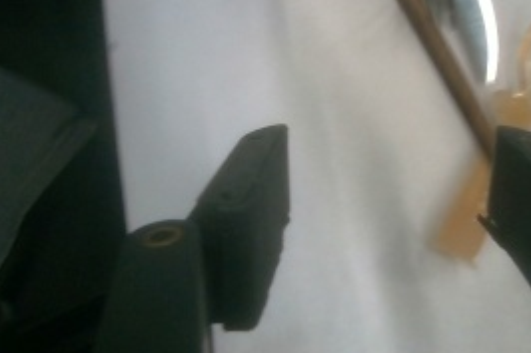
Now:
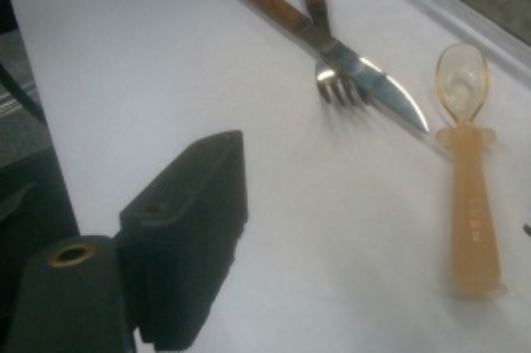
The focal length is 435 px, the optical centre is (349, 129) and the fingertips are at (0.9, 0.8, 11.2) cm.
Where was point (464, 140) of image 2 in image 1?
[515, 115]
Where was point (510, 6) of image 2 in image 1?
out of view
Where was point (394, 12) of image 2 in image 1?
out of view
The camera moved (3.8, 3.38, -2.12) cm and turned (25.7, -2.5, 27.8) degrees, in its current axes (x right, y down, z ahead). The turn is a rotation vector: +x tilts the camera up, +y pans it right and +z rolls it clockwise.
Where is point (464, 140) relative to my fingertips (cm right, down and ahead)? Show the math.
Same point in image 1: (515, 115)
Lens distortion: small
Without the rotation = (515, 115) rotated by (-25.7, 2.5, -27.8) degrees = (566, 224)
Shift in x = 566 − 464 = 102 px
Pixels from centre = 566 − 349 = 217 px
Depth = (focal length × move right − pixels from centre × move ahead) ÷ shift = (435 × 3.8 − 217 × (-2.12)) ÷ 102 = (1653 − (-460.04)) ÷ 102 = 2113.04 ÷ 102 = 20.7 cm
Right of the camera = (x − centre x) × depth ÷ focal length = (464 − 349) × 20.7 ÷ 435 = 5.5 cm
Down from the camera = (y − centre y) × depth ÷ focal length = (140 − 129) × 20.7 ÷ 435 = 0.5 cm
Offset = (right, down, depth) − fingertips = (5.5, 0.5, 20.7) − (0.9, 0.8, 11.2) = (4.6, -0.3, 9.5) cm
Between the fingers? no
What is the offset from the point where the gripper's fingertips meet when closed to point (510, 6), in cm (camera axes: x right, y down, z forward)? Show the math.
Same point in image 1: out of view, so can't triangulate
Depth ≈ 24.2 cm
Right of the camera = (x − centre x) × depth ÷ focal length = (510 − 349) × 24.2 ÷ 435 = 9.0 cm
Down from the camera = (y − centre y) × depth ÷ focal length = (6 − 129) × 24.2 ÷ 435 = -6.8 cm
Offset = (right, down, depth) − fingertips = (9.0, -6.8, 24.2) − (0.9, 0.8, 11.2) = (8.1, -7.6, 13.0) cm
Between the fingers? no
